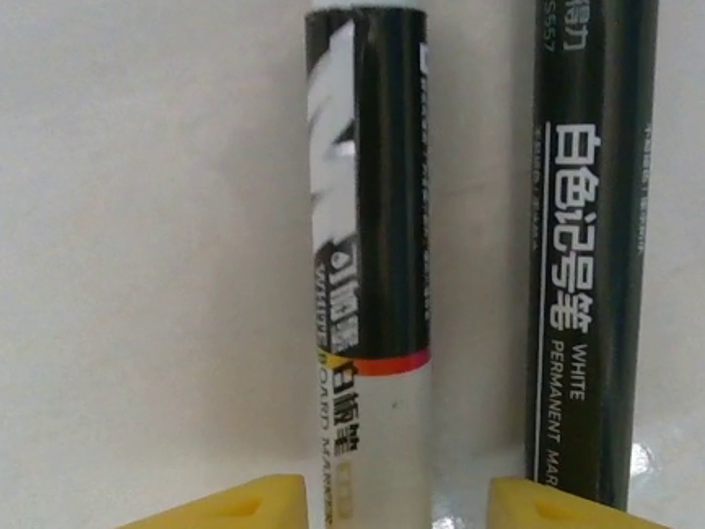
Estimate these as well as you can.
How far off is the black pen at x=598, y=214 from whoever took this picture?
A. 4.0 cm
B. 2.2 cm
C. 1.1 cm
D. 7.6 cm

D. 7.6 cm

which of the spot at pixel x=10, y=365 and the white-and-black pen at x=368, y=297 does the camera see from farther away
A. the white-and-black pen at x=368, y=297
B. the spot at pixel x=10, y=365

B. the spot at pixel x=10, y=365

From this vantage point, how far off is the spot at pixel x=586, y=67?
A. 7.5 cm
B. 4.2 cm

A. 7.5 cm

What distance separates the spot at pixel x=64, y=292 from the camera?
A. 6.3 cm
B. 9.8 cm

B. 9.8 cm

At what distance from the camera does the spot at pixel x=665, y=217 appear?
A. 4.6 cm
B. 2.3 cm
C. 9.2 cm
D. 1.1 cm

C. 9.2 cm

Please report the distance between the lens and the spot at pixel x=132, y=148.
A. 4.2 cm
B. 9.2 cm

B. 9.2 cm

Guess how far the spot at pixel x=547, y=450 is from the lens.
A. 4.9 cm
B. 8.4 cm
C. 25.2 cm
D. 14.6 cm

B. 8.4 cm

